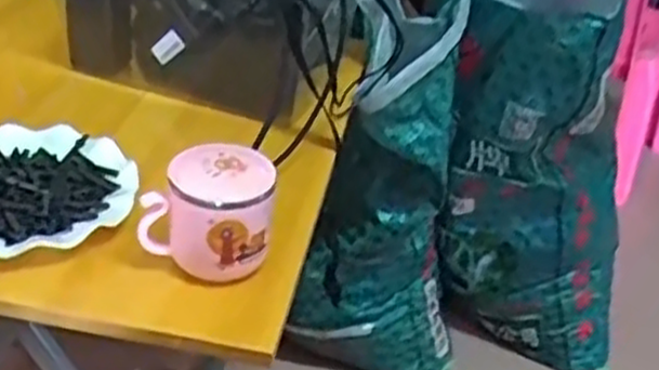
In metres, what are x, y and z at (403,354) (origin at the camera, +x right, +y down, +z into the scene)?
(0.110, 0.254, 1.263)

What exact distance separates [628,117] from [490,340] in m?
0.946

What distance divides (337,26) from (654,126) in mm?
1501

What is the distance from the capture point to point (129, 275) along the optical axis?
26.34 inches

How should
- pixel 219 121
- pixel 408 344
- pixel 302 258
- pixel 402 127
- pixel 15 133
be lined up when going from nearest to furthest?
pixel 302 258 → pixel 15 133 → pixel 219 121 → pixel 402 127 → pixel 408 344

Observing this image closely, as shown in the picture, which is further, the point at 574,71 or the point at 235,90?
the point at 574,71

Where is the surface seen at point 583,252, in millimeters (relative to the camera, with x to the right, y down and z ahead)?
(387, 103, 1284)

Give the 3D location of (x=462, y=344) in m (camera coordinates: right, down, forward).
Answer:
(0.211, 0.253, 1.338)

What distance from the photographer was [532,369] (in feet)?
4.403

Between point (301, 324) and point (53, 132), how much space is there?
1.763ft

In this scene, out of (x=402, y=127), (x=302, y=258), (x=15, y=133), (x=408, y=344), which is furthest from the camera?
(x=408, y=344)

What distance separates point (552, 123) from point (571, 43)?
0.137 meters

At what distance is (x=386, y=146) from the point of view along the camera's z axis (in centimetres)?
100.8

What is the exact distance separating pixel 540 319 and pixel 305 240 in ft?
2.368

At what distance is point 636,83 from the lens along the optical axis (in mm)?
1896

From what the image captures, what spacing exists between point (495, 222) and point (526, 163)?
11.8 cm

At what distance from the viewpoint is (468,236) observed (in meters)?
1.243

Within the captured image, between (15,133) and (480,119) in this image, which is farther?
(480,119)

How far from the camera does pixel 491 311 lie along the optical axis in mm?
1314

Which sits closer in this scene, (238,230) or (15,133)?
(238,230)

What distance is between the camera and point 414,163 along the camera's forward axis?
1.034 metres

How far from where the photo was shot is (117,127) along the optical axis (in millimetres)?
877

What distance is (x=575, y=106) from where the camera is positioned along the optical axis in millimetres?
1086
